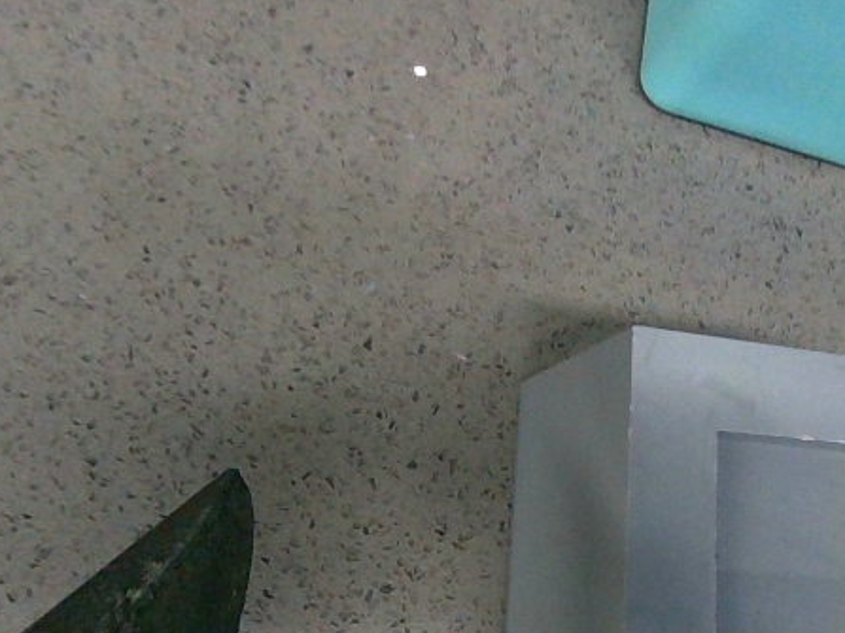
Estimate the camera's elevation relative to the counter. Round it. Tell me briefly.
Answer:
The camera is at 9 inches.
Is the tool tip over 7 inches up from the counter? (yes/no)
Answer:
no
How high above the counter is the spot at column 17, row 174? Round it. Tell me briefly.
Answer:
Its height is 0 inches.
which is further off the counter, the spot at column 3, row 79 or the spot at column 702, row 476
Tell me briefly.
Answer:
It's the spot at column 702, row 476.
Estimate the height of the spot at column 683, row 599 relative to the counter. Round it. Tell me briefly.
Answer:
Its height is 3 inches.
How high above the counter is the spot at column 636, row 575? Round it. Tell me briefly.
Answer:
It's 3 inches up.
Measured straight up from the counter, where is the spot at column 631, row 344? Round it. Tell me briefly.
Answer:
It's 3 inches up.
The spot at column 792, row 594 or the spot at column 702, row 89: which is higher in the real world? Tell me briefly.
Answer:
The spot at column 792, row 594 is higher.
